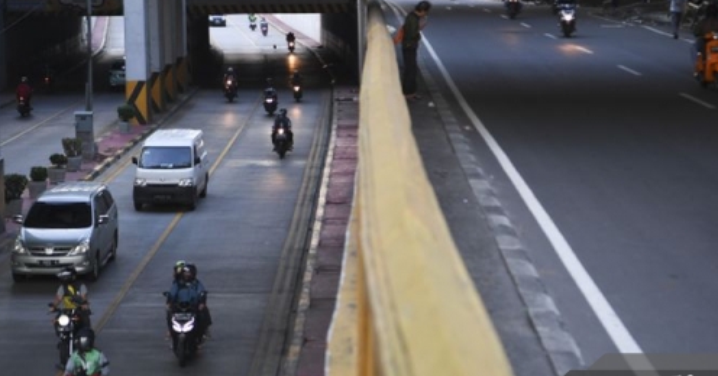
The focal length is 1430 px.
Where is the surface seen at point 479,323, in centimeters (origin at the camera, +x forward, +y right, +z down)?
(262, 22, 25)

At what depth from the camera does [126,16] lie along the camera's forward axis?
53.9 meters

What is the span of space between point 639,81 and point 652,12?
106 feet

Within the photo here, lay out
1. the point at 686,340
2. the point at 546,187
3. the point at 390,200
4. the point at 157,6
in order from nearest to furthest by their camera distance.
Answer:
the point at 390,200
the point at 686,340
the point at 546,187
the point at 157,6

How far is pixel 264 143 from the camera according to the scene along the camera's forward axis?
165ft

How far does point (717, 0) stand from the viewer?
5709 cm

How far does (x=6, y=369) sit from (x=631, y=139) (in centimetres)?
1000

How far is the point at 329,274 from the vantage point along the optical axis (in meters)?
13.5

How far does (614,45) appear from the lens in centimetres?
4539

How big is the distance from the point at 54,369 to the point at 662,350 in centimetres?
1424

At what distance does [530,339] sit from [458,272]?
18.6ft

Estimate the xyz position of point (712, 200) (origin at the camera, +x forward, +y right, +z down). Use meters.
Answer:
(15.71, 3.90, 0.14)

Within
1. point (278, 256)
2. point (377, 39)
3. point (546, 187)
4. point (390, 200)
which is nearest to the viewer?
point (390, 200)

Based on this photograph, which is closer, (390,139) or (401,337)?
(401,337)

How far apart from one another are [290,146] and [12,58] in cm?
3240

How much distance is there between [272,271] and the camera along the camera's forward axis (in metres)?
29.1

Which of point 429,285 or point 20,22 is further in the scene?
point 20,22

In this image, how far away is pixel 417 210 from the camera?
360 cm

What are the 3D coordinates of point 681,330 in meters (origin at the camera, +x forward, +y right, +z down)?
(9.83, 2.22, 0.98)

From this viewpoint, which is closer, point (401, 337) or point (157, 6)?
point (401, 337)

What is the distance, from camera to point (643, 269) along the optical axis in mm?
11946

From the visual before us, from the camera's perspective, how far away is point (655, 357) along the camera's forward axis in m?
9.00

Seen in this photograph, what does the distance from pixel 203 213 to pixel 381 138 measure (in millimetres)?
32165
